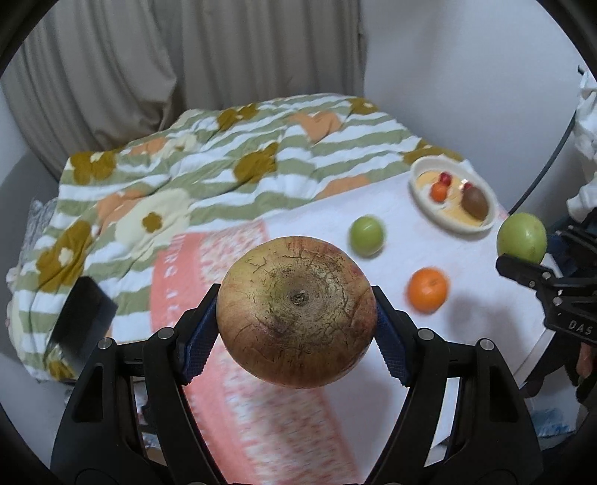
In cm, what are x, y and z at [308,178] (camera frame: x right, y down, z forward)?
(3.4, -14.6, 66.8)

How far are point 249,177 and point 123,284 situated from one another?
0.51 m

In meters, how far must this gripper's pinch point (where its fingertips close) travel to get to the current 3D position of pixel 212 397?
0.21

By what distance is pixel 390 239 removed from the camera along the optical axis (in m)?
0.33

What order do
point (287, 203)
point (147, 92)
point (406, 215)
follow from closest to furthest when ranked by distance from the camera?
point (406, 215), point (287, 203), point (147, 92)

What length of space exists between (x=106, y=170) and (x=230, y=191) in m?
0.57

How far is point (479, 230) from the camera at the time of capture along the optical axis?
0.951ft

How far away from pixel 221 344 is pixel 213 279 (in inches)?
3.72

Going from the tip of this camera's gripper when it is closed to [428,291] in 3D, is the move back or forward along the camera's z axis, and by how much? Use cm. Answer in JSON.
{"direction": "forward", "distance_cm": 10.3}

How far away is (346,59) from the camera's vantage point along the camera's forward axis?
1.15 m

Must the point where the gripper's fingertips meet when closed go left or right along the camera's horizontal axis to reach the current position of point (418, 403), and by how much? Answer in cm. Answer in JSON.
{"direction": "right", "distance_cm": 3.2}

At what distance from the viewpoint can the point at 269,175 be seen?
0.66 meters

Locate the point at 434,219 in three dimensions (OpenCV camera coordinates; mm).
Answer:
(237, -15, 348)

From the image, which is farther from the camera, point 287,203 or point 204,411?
point 287,203

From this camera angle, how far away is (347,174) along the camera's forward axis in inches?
27.14

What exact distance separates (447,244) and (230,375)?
368 mm

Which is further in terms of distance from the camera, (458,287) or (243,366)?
(458,287)

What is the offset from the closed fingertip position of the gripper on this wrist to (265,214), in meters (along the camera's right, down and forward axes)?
(-0.078, -0.069, 0.436)

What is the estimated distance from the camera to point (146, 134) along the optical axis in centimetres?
101.1

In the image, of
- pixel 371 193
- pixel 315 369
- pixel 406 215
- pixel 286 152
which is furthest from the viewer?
pixel 286 152

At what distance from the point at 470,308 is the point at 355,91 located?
1435mm

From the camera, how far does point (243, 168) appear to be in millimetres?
724

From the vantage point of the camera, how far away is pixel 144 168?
74.7 centimetres

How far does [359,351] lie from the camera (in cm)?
7.8

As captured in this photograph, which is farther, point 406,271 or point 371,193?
point 371,193

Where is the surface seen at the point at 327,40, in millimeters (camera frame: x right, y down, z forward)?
(182, -1144, 1045)

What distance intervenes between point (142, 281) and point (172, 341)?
589 mm
